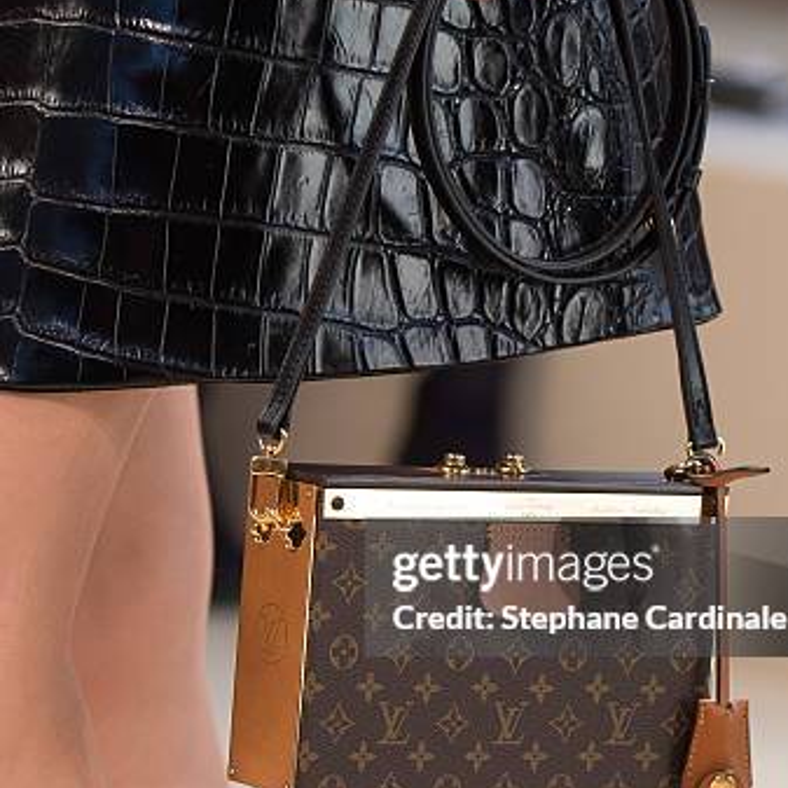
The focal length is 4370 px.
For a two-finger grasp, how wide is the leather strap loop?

0.7 ft

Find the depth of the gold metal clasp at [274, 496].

6.0 ft

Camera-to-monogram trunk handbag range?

6.0 ft

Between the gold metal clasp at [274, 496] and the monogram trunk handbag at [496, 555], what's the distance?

0.3 ft

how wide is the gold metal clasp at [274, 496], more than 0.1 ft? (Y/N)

N

